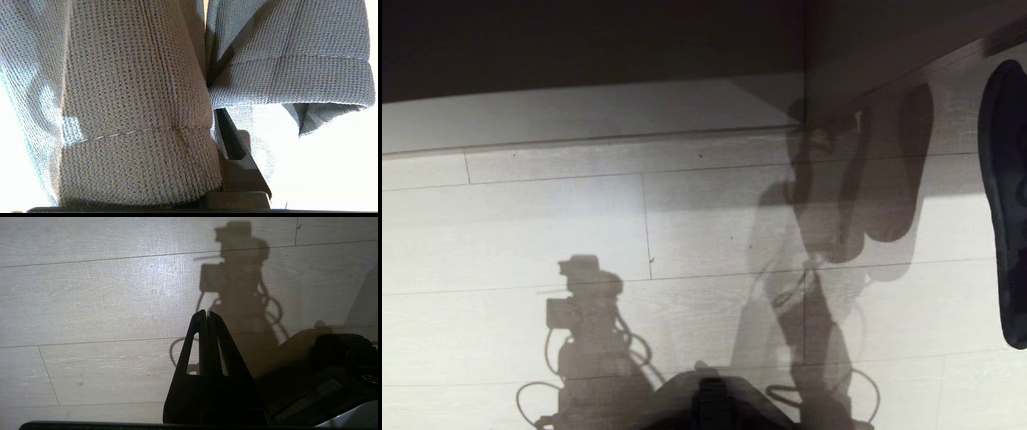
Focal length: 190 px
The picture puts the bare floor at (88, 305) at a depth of 18.5 inches.
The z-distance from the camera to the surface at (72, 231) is 16.3 inches.
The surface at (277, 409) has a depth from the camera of 13.2 inches.
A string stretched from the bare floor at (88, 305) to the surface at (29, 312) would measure 6.1 inches.
